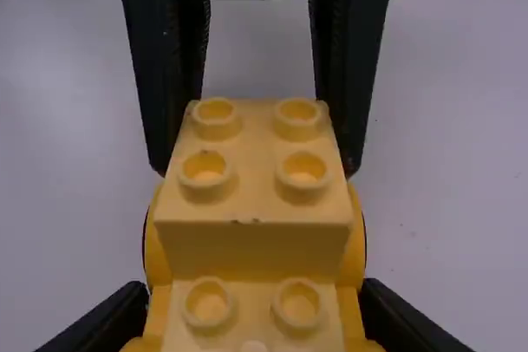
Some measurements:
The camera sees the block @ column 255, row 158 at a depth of 0.067 m.
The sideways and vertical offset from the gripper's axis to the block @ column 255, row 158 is 0.000 m to the right and 0.046 m up.
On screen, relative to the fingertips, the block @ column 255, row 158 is higher.
